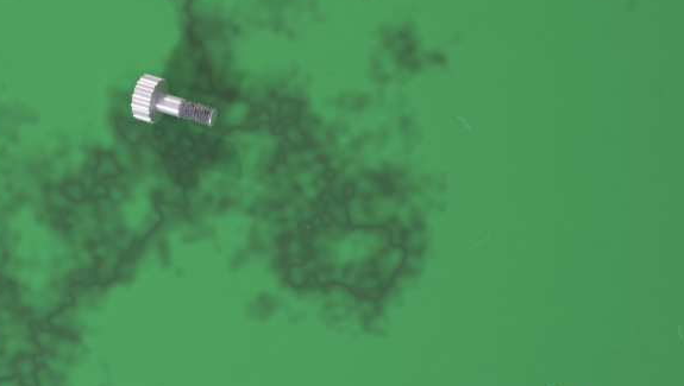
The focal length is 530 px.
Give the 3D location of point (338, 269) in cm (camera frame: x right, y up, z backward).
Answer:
(-0.1, -3.5, -23.8)

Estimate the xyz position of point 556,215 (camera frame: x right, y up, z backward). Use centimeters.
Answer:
(9.7, -1.0, -23.3)

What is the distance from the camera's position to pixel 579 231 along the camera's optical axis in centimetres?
23.3

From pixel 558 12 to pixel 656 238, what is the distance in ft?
0.36

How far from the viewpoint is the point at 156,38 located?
9.25 inches

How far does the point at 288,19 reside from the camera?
0.23 meters

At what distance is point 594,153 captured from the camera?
231 mm

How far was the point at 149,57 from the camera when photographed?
0.23m

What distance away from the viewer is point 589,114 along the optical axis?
0.755 feet

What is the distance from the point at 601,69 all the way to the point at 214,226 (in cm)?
18.6

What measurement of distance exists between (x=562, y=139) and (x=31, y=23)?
0.24 m

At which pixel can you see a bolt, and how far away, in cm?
(159, 102), 22.3 cm

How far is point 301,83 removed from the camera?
234 mm

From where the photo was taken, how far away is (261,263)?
9.41 inches
